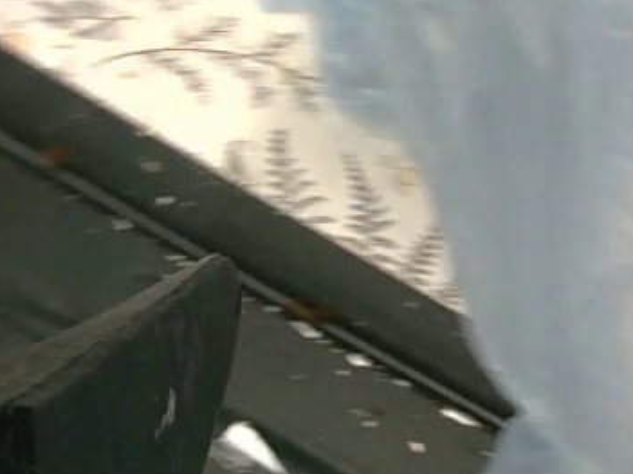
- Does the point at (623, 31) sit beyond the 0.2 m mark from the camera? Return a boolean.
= True
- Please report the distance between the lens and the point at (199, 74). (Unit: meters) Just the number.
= 0.332
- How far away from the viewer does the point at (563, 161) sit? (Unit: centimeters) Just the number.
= 30.7
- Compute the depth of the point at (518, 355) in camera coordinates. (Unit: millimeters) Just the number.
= 317
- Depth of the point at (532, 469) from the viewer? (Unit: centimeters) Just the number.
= 32.0
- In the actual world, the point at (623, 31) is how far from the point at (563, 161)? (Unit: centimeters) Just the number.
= 5.9
